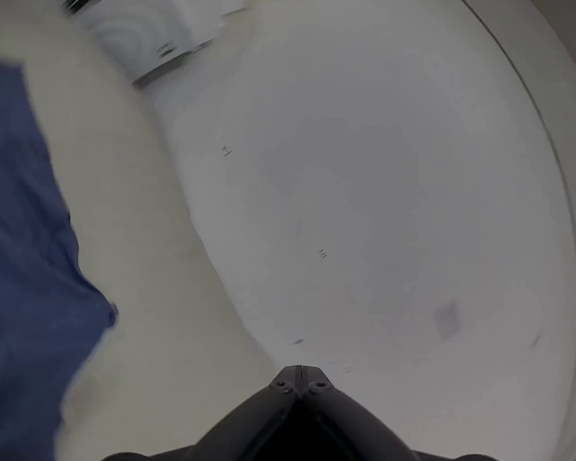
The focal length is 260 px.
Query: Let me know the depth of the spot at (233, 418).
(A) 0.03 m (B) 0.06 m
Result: B
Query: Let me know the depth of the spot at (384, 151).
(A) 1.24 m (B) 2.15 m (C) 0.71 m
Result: A
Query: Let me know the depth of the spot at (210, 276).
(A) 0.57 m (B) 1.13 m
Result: B
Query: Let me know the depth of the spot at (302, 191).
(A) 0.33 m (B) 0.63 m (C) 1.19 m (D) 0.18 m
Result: C
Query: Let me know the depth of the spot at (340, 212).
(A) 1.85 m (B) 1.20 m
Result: B
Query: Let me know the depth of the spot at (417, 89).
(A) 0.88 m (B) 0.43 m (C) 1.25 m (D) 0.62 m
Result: C
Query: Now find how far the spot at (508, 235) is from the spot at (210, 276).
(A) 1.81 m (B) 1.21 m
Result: A
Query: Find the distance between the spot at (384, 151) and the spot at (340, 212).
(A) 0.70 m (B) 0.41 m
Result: B
